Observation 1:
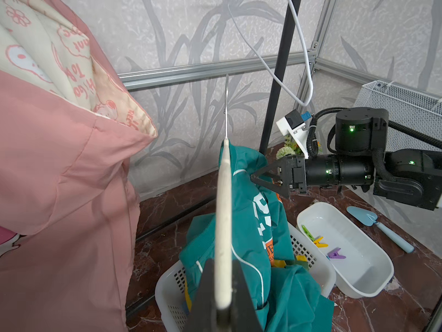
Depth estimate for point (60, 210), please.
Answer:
Looks like 8.4 in.
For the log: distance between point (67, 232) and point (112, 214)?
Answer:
Around 4.0 in.
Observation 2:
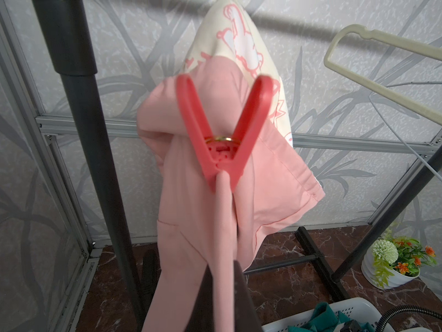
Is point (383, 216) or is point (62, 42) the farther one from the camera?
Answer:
I'd go with point (383, 216).
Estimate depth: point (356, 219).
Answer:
Around 33.6 in.
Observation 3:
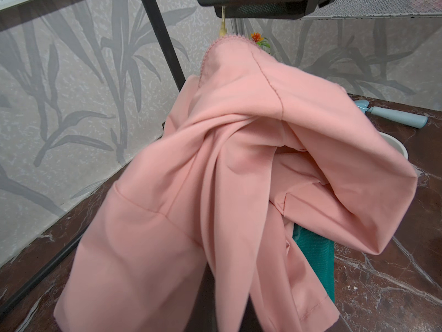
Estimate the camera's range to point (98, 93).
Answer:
It's roughly 20.0 in from the lens.
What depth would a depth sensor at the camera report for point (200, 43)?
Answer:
It's roughly 25.8 in from the lens.
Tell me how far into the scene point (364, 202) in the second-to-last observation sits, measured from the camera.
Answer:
31.5 in.
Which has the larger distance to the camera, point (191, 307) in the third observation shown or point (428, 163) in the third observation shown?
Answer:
Point (428, 163) in the third observation shown lies farther out.
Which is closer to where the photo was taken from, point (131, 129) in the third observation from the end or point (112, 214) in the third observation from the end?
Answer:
Point (131, 129) in the third observation from the end is nearer.
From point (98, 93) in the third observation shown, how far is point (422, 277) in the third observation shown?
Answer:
Close to 29.4 in.
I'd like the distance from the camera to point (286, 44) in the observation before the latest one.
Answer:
16.4 in from the camera.
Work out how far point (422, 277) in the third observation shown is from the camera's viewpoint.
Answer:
It's roughly 10.3 in from the lens.
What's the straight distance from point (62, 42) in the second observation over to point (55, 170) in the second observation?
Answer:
That's roughly 17.4 in.
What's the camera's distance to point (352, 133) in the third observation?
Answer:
The depth is 4.2 in.
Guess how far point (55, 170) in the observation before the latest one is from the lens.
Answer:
Maybe 17.9 in.
